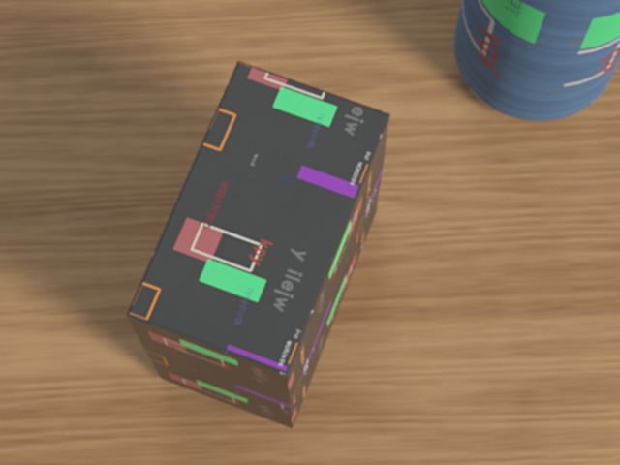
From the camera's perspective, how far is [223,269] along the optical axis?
324 mm

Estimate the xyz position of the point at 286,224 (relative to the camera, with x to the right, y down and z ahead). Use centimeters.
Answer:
(-0.6, -0.2, 32.7)

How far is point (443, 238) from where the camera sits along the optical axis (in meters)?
0.408

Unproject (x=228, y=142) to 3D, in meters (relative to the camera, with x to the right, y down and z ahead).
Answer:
(-0.021, -0.023, 0.334)

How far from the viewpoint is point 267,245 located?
32.6 cm

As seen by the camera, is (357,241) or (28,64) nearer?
(357,241)

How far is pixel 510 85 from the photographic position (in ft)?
1.303

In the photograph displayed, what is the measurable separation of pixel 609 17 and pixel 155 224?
153 mm

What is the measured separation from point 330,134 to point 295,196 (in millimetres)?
19

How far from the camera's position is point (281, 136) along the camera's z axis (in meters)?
0.335

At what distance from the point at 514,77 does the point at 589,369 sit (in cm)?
9.1

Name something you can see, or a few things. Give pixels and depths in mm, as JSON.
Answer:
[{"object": "box", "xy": [262, 243], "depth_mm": 326}]

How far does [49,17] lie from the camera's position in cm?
43.3

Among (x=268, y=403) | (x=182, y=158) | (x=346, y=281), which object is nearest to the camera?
(x=268, y=403)

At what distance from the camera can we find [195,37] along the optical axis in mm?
430

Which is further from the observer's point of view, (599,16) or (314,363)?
(314,363)

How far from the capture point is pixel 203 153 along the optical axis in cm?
33.3

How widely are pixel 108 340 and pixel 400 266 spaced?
3.66 inches
